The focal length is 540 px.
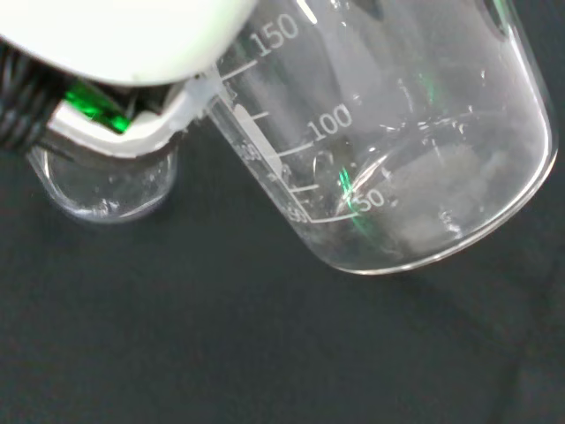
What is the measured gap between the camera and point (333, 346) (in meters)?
0.266

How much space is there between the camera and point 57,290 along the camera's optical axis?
248mm

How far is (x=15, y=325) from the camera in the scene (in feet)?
0.787

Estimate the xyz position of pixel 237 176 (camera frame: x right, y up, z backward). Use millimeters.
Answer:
(-25, 19, -284)

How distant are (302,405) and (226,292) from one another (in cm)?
6.4

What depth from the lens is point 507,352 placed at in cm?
28.3

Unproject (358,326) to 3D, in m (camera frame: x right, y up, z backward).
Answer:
(0.037, -0.057, -0.272)

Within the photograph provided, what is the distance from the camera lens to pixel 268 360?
0.843 feet

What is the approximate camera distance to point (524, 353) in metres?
0.285

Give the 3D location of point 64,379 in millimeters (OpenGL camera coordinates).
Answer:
(-96, -73, -237)

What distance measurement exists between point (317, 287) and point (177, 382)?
81mm

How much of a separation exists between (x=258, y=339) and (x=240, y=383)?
2.2 cm

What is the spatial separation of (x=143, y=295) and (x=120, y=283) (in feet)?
0.039

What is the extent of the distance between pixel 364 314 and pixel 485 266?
0.077 meters

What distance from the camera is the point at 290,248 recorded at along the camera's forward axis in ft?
0.911

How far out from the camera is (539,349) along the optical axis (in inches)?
11.33

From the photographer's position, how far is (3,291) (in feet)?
0.798
